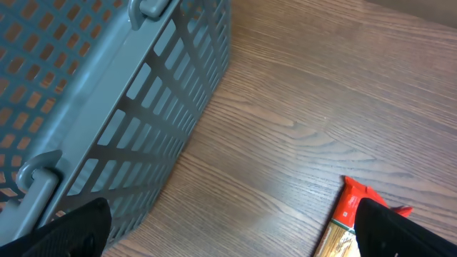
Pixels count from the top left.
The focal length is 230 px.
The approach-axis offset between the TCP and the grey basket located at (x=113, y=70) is 6.8 cm.
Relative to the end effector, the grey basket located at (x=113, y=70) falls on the left.
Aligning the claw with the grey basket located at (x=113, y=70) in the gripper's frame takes 6.9 cm left and 4.3 cm up.
